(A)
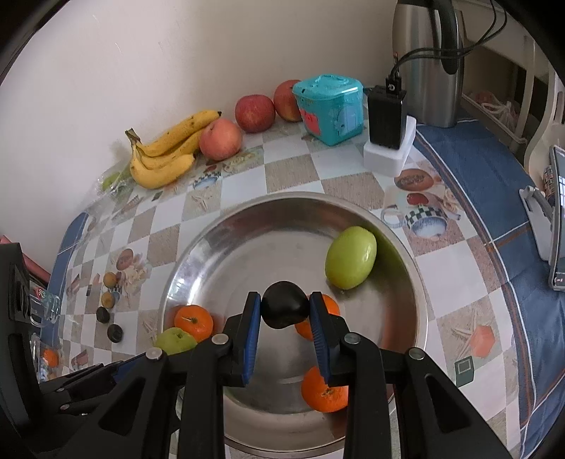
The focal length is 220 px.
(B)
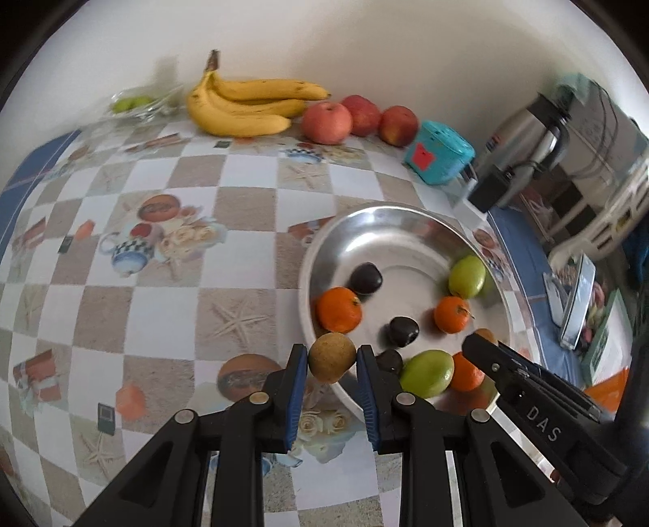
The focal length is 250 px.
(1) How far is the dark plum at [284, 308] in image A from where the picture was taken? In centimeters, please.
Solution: 11.0 centimetres.
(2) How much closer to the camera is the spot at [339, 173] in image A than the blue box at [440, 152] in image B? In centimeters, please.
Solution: 5.1 centimetres.
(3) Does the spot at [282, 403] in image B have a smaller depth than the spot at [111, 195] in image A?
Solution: Yes.
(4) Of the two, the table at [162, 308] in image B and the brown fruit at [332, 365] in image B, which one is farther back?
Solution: The table.
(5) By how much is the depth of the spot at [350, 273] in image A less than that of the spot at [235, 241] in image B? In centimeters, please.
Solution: 6.2 centimetres.
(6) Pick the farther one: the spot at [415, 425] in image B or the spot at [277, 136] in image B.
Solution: The spot at [277, 136] in image B.
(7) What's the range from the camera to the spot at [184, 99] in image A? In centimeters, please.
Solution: 34.8 centimetres.
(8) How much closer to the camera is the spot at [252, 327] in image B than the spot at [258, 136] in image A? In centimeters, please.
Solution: 15.9 centimetres.
